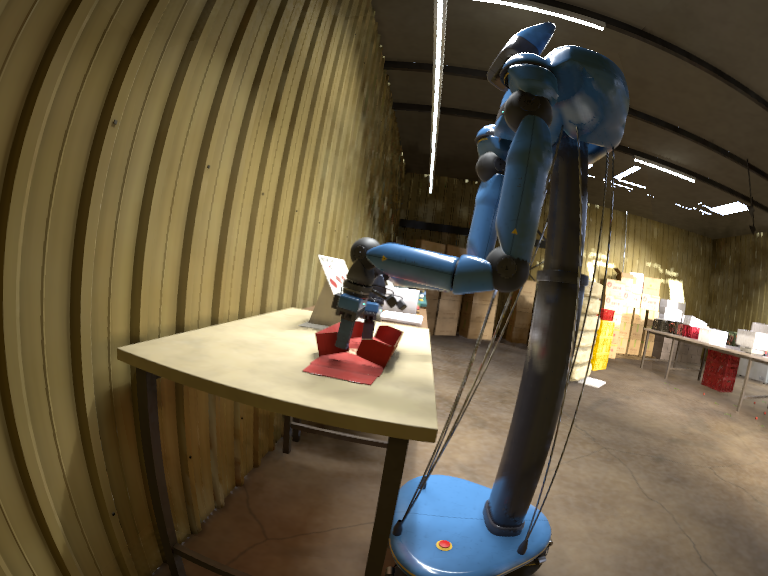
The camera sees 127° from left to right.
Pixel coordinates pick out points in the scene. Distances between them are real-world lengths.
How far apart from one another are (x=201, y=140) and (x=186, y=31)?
0.322 m

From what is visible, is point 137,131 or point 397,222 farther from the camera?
point 397,222

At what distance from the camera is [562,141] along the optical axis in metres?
0.823

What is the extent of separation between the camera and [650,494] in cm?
130.4

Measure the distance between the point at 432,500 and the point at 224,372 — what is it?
0.844 metres

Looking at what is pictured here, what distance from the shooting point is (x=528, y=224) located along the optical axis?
0.641 meters

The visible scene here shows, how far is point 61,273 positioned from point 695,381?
22.786 ft

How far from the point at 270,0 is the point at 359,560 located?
2053 mm

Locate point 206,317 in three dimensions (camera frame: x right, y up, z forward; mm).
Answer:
(-572, -95, 1014)

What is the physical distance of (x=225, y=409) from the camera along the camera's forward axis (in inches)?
46.09

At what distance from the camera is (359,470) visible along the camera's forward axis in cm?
160.4

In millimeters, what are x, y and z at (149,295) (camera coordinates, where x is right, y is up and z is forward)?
(-591, -19, 736)

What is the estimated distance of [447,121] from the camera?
4330 millimetres

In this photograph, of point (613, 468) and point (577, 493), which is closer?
point (577, 493)

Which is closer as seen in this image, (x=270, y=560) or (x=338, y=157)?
(x=270, y=560)

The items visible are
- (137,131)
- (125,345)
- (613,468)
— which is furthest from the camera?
(613,468)

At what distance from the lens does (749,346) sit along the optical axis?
2.431 meters

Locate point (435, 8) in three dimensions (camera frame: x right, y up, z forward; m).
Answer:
(0.249, 1.349, 1.280)

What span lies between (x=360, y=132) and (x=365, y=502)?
2.581m

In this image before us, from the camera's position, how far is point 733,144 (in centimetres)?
238.6

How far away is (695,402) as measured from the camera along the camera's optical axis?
9.516 ft

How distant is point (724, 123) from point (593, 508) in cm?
404.1

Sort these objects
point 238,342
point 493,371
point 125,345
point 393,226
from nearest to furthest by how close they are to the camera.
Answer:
point 125,345
point 238,342
point 493,371
point 393,226
